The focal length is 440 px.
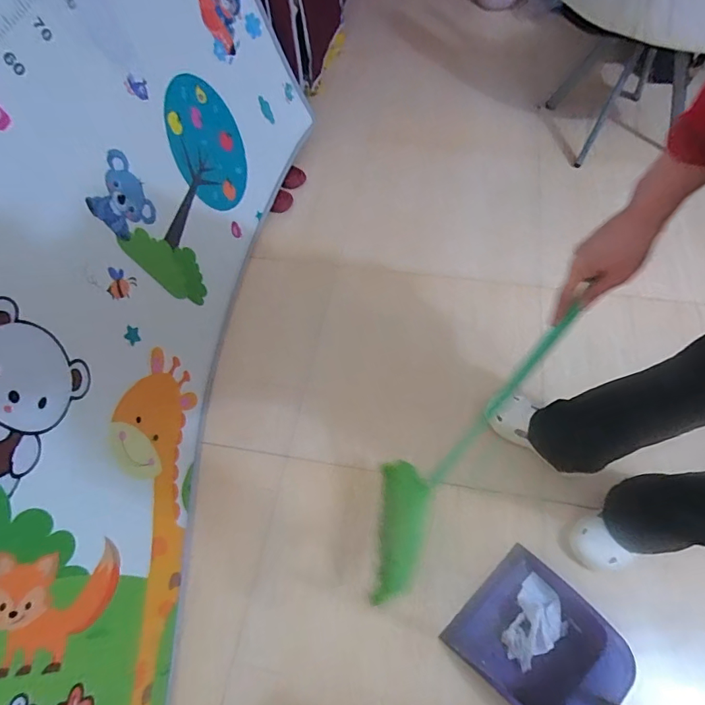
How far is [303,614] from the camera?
0.905 metres

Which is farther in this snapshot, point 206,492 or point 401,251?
point 401,251

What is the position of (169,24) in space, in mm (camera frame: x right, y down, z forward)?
(-438, -786, 1059)

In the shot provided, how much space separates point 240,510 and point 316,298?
0.638 meters

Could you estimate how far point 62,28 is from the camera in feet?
2.650

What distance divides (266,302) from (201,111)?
0.534 metres

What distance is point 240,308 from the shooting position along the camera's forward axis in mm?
1284

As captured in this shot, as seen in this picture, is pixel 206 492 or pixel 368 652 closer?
pixel 368 652

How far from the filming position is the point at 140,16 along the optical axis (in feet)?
3.191

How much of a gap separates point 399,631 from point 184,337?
814mm

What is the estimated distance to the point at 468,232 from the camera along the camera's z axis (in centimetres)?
171.6

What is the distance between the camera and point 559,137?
5.406 feet

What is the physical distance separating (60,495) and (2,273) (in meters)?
0.368

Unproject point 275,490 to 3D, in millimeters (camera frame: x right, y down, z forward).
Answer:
(-181, 326, 1043)

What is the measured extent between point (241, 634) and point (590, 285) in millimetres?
897

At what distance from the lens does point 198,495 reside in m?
1.039

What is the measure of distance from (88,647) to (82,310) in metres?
0.578

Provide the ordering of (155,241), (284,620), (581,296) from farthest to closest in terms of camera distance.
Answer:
(155,241) > (284,620) > (581,296)

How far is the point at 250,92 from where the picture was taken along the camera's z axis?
136.4 centimetres

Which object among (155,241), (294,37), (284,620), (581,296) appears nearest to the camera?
(581,296)

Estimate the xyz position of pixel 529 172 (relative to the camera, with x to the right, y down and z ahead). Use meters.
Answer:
(0.678, -0.690, 1.673)

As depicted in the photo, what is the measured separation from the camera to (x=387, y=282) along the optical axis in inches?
54.00

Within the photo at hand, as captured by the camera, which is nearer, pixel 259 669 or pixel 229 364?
pixel 259 669
